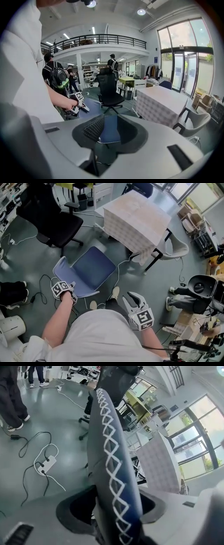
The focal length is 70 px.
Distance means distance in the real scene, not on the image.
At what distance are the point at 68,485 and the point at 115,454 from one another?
814 mm

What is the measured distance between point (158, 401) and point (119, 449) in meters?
5.324

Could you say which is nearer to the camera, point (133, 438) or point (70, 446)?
point (70, 446)

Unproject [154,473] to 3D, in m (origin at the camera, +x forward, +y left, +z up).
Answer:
(0.686, -0.502, -0.216)

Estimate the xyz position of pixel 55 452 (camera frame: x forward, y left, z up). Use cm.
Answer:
(65.7, 68.4, 3.7)

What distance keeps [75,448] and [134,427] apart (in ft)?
5.360

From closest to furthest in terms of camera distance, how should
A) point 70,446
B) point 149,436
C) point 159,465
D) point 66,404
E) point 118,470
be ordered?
point 118,470, point 159,465, point 70,446, point 66,404, point 149,436

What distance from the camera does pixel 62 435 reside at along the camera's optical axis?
77.1 cm

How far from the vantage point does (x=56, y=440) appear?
706 millimetres

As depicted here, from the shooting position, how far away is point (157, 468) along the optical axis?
0.659 m

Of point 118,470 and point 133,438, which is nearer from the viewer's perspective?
point 118,470

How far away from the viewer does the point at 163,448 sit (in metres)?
0.605

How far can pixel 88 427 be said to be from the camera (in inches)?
41.49

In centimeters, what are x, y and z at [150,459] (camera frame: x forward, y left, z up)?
(72.7, -46.5, -4.6)

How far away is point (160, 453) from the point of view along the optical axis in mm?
635

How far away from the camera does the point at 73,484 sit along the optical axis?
0.660m

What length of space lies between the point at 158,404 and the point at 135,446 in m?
4.012

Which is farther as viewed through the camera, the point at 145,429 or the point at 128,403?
the point at 145,429

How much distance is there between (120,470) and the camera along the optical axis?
66 mm

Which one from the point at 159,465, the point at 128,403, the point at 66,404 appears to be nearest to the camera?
the point at 159,465

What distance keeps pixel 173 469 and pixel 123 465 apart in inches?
30.52

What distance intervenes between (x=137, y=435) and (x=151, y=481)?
72.6 centimetres

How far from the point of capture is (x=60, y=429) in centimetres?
77.7
